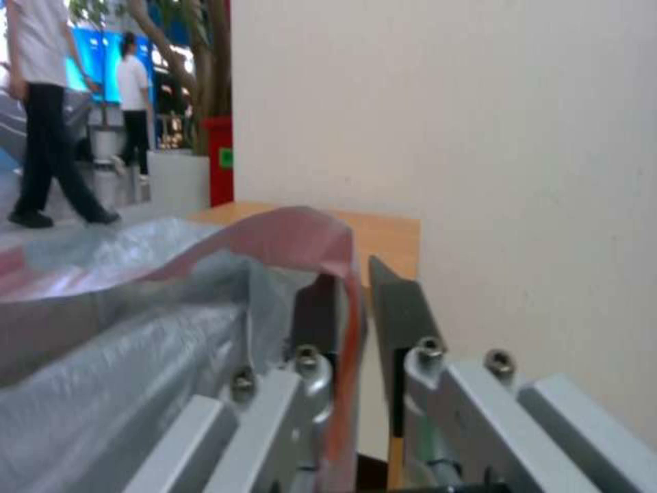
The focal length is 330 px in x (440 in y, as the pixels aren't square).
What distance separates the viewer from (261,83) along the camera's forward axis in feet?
2.376

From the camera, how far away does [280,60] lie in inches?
27.78

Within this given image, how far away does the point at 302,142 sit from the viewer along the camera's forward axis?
0.724 m

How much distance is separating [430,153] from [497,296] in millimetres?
262

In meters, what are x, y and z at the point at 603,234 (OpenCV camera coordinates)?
(0.507, -0.015, 0.619)

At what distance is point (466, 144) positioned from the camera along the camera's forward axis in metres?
0.647

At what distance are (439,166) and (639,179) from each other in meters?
0.343

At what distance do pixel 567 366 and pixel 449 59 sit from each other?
0.521 m

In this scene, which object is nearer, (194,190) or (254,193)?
(254,193)

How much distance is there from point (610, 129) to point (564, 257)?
0.606 feet

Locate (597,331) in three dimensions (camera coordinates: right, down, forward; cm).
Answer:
(52.2, 12.9, 65.2)

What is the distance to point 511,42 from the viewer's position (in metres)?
0.600

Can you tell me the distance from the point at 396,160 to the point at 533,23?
294 mm

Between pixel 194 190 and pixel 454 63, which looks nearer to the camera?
pixel 454 63

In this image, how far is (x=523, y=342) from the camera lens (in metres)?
0.689

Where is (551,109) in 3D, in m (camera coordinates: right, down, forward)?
(0.401, -0.185, 0.604)

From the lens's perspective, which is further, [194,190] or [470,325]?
[194,190]

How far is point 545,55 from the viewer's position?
59.1 centimetres

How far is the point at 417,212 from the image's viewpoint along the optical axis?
0.691 m

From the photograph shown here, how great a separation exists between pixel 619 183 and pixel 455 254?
0.295 meters

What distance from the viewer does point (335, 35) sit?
670mm
